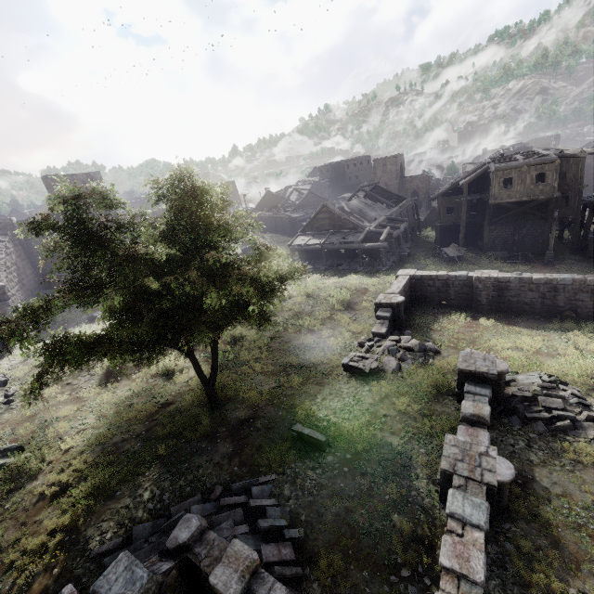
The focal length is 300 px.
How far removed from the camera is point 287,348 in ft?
58.1

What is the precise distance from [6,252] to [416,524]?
35.7 m

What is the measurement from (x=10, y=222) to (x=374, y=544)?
129 ft

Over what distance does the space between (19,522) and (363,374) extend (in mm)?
13111

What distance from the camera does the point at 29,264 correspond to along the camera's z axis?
98.7 ft

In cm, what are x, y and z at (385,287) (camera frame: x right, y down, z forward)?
(736, -81, 2467)

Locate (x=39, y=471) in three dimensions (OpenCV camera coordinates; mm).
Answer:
(-9383, 6374, 10820)

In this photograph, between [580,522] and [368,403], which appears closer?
[580,522]

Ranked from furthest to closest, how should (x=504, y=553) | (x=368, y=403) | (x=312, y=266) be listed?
(x=312, y=266) → (x=368, y=403) → (x=504, y=553)

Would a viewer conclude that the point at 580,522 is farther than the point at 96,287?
No

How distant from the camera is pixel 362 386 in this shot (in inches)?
533

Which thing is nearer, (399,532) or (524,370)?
(399,532)

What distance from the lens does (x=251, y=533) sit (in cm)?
773

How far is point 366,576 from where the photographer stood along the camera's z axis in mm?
7090

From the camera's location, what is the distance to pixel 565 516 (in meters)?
7.72

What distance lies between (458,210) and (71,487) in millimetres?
38911

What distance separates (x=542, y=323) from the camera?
17.4 m

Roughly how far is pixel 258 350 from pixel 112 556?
1076 centimetres

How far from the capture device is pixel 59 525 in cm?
861

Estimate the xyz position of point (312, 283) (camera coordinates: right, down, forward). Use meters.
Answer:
(1.40, -1.23, 27.06)

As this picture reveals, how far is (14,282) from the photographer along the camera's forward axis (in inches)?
1006

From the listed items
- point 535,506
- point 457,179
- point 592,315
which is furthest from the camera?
point 457,179

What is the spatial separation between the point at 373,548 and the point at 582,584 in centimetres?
434
